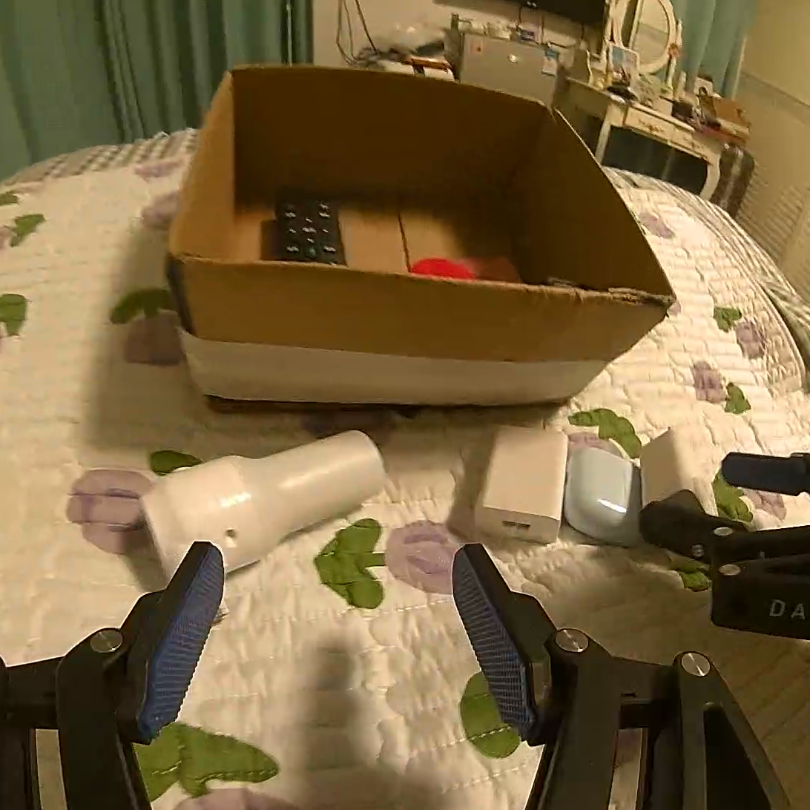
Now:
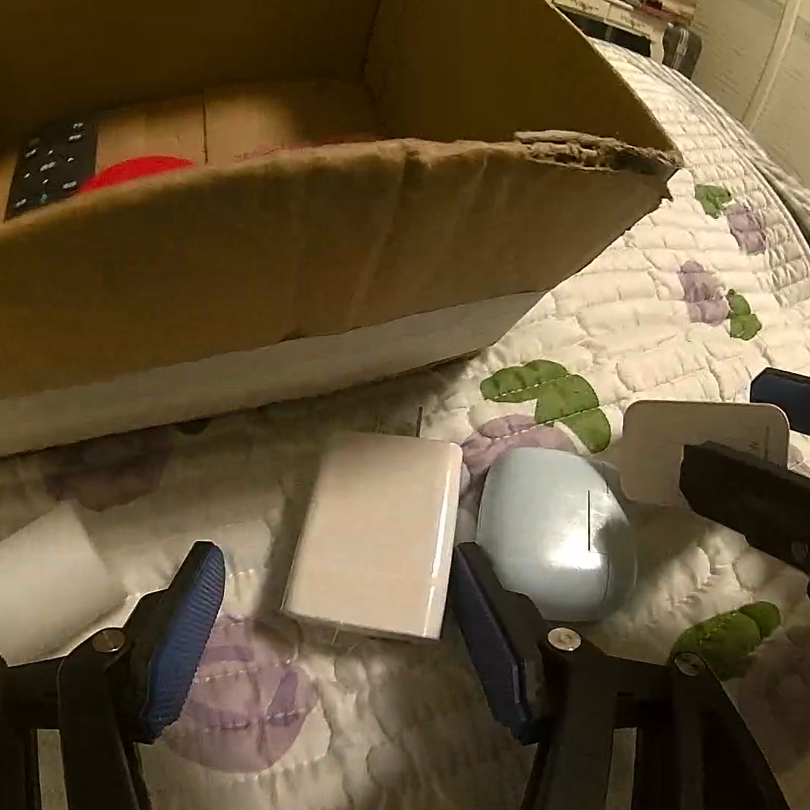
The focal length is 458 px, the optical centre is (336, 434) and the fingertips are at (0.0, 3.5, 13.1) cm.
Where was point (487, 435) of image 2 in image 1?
[572, 442]
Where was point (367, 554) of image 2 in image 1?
[520, 483]
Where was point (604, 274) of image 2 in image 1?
[642, 365]
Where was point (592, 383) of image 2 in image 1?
[631, 421]
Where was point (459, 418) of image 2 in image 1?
[559, 428]
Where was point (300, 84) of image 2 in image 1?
[462, 211]
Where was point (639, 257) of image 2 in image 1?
[665, 357]
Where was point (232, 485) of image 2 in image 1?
[432, 450]
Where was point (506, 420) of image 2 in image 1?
[583, 434]
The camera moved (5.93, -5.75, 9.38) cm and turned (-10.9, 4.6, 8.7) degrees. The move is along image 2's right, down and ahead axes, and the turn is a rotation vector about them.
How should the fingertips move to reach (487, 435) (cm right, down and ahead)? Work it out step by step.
Match in image 1: (572, 442)
Lens distortion: large, but it has little effect on this depth
With the camera's turn undone = (572, 442) rotated by (10.9, -4.6, -8.7) degrees = (524, 323)
Shift in y = 323 - 435 = -112 px
Pixels from centre = 323 - 434 = -111 px
Depth = (focal length * move down - pixels from centre * move ahead) / shift = (458 * (-5.75) - (-111) * 9.38) / (-112) = (-2633.5 - (-1041.18)) / (-112) = -1592.32 / (-112) = 14.2 cm
Right of the camera ≈ 4.9 cm
Down from the camera ≈ 0.0 cm
From the fingertips = (right, down, depth) - fingertips = (4.9, 0.0, 14.2) - (0.0, 3.5, 13.1) = (4.9, -3.5, 1.1) cm
Would the fingertips close on that exact spot? no
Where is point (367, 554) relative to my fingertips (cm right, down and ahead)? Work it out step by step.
Match in image 1: (520, 483)
Lens distortion: small
With the camera's turn undone = (520, 483) rotated by (10.9, -4.6, -8.7) degrees = (478, 371)
Shift in y = 371 - 554 = -183 px
Pixels from centre = 371 - 434 = -63 px
Depth = (focal length * move down - pixels from centre * move ahead) / shift = (458 * (-5.75) - (-63) * 9.38) / (-183) = (-2633.5 - (-590.94)) / (-183) = -2042.56 / (-183) = 11.2 cm
Right of the camera = (x - centre x) * depth / focal length = (367 - 336) * 11.2 / 458 = 0.8 cm
Down from the camera = (y - centre y) * depth / focal length = (554 - 434) * 11.2 / 458 = 2.9 cm
From the fingertips = (right, down, depth) - fingertips = (0.8, 2.9, 11.2) - (0.0, 3.5, 13.1) = (0.8, -0.6, -1.9) cm
Would the fingertips close on that exact spot? maybe
